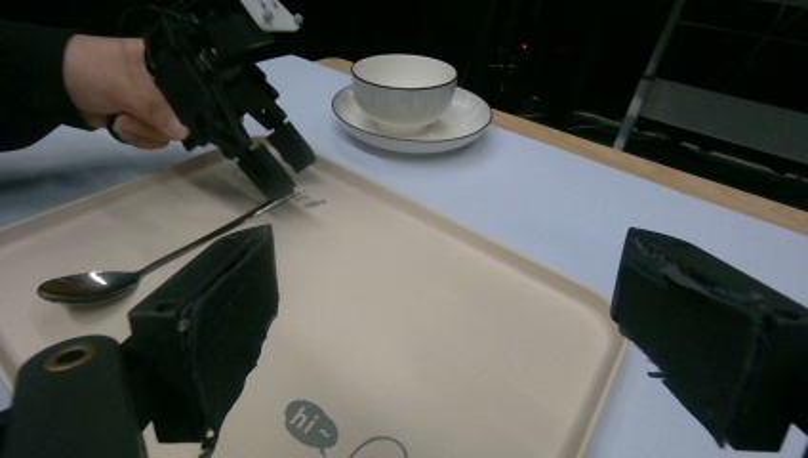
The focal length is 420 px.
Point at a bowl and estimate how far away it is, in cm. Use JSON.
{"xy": [404, 92], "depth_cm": 39.7}
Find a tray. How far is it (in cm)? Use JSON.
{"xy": [441, 353], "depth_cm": 24.6}
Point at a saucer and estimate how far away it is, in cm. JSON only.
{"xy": [464, 121], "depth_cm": 47.0}
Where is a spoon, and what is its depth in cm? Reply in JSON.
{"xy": [96, 287], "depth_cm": 25.9}
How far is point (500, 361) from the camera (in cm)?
24.5
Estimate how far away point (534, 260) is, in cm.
30.1
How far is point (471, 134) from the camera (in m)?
0.429
